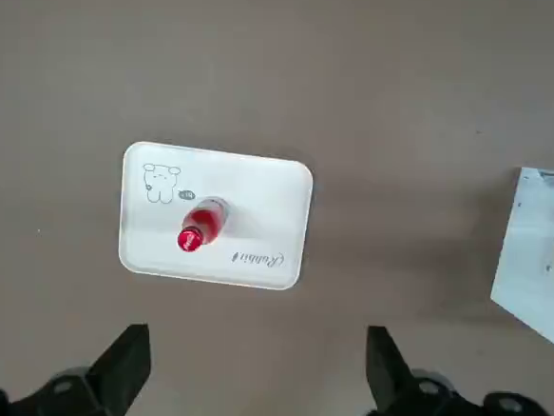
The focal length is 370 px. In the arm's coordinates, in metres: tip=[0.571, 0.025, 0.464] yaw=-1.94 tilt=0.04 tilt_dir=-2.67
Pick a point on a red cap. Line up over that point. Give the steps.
Red cap: at (190, 237)
Spot straight below the gripper: (270, 199)
Gap right in the image ≈ -0.093 m
Gap up in the image ≈ -0.022 m
Image right, in the arm's axes = (cos(yaw), sin(yaw)) = (cos(-1.94), sin(-1.94)) = (-0.361, -0.933)
Image up, in the arm's axes = (-sin(yaw), cos(yaw)) = (0.933, -0.361)
Move = gap right * image right + gap up * image up = -0.093 * (-0.361, -0.933) + (-0.022) * (0.933, -0.361) = (0.013, 0.095) m
Goal = tip + move = (0.571, 0.025) + (0.013, 0.095) = (0.584, 0.120) m
Distance to move = sqrt(0.013^2 + 0.095^2) = 0.096 m
Lined up before moving (within 0.02 m)? 0.096 >= 0.02, so no
